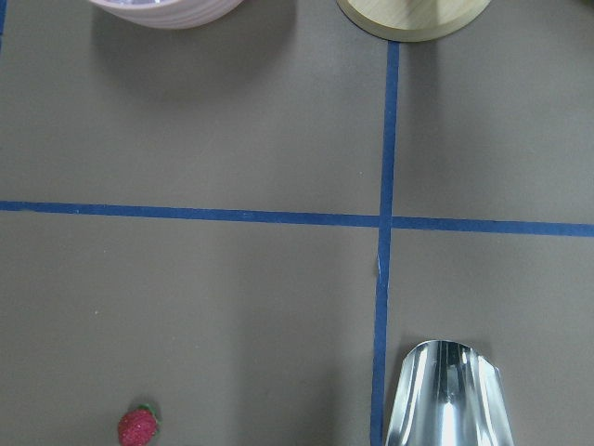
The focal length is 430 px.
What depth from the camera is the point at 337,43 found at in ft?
1.247

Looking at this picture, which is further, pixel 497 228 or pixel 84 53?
pixel 84 53

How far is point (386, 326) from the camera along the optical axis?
35.4cm

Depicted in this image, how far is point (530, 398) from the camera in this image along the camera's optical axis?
0.332 meters

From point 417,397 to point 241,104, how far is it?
0.941 feet

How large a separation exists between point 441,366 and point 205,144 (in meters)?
0.274

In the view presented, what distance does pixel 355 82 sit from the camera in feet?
1.228

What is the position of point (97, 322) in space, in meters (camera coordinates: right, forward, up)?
(-0.184, 0.395, -0.093)

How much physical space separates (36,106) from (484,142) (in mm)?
422

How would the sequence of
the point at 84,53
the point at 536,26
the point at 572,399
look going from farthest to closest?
the point at 84,53 > the point at 536,26 > the point at 572,399

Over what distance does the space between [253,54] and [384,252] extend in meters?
0.213

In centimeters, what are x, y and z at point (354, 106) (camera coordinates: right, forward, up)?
(4.9, 37.3, 10.0)

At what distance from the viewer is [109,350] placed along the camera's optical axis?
0.390 meters

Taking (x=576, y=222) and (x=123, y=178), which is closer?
(x=576, y=222)

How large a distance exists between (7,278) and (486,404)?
44.0cm

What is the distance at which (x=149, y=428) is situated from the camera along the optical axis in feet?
1.187

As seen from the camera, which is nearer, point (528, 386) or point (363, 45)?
point (528, 386)

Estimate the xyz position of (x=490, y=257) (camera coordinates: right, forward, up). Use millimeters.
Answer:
(155, 345, -29)

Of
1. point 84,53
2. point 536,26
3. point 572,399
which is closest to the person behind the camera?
point 572,399

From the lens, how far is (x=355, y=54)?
37.6 centimetres

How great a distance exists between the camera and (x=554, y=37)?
351 mm

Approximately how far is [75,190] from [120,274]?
0.305 ft

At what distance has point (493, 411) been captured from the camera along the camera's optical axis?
321 mm
